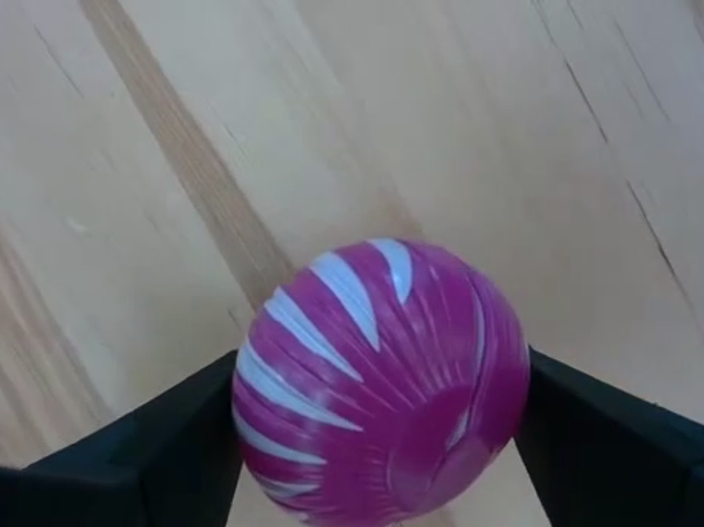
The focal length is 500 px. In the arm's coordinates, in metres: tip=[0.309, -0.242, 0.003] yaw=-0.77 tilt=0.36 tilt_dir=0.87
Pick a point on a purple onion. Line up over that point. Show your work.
Purple onion: pixel (379, 382)
Spot straight below the gripper: (374, 369)
Offset right in the picture ≈ -0.001 m
Offset up in the picture ≈ 0.004 m
Picture right, in the arm's axes = (cos(yaw), sin(yaw)) = (cos(-0.77), sin(-0.77)) = (0.718, -0.696)
Picture up, in the arm's axes = (-sin(yaw), cos(yaw)) = (0.696, 0.718)
Move = offset right × picture right + offset up × picture up = -0.001 × (0.718, -0.696) + 0.004 × (0.696, 0.718) = (0.002, 0.004) m
New position = tip + move = (0.309, -0.242) + (0.002, 0.004) = (0.311, -0.238) m
Distance to move = √(0.002² + 0.004²) = 0.004 m
Lined up to begin with (within 0.02 m)? 0.004 < 0.02, so yes
